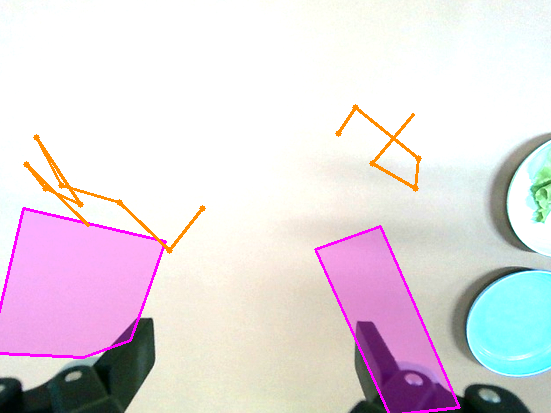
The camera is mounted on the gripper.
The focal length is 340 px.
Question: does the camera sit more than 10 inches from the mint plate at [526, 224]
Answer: yes

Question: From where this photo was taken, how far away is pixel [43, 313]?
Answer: 23.4 inches

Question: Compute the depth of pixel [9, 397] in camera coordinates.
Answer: 3.7 inches

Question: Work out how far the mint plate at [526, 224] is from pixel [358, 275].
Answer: 11.0 inches

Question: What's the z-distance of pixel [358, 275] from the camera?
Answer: 22.8 inches

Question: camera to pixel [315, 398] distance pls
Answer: 24.7 inches

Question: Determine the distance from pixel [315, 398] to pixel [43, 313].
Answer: 20.0 inches

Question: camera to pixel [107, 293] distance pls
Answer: 23.1 inches

